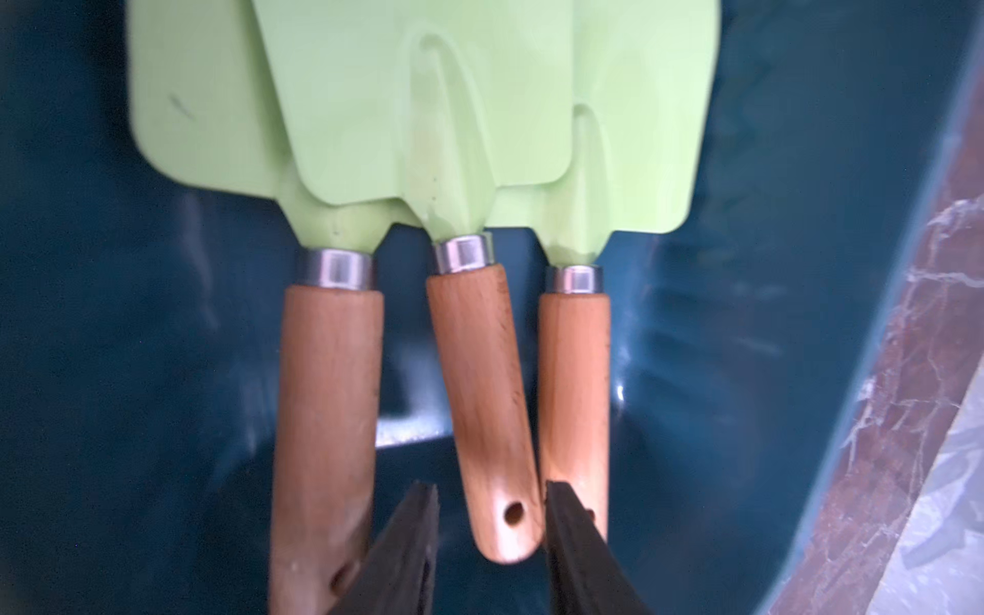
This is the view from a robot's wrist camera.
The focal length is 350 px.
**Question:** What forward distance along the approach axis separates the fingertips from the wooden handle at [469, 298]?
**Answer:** About 0.018 metres along the axis.

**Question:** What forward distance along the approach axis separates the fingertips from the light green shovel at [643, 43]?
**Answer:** About 0.056 metres along the axis.

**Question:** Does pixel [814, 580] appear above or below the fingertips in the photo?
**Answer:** In the photo, pixel [814, 580] is below the fingertips.

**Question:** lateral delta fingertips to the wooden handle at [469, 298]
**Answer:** I'd say 0.005 metres to the left.

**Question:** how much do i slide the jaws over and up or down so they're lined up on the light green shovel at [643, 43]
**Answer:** You'd go 0.044 metres to the right and 0.106 metres up.

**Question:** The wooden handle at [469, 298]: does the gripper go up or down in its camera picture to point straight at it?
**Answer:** Move up in the image.

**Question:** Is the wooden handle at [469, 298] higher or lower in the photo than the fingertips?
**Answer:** The wooden handle at [469, 298] is higher in the photo.

